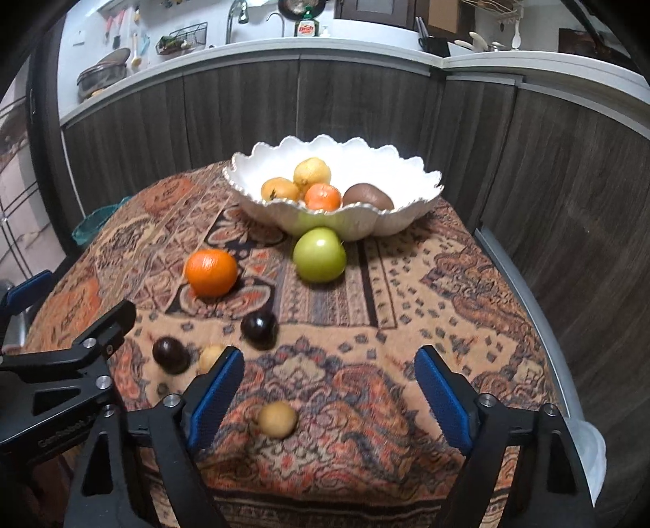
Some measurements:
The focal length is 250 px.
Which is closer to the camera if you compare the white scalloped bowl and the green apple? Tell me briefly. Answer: Going with the green apple.
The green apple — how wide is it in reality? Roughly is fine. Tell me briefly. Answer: About 4 cm, judging by the image.
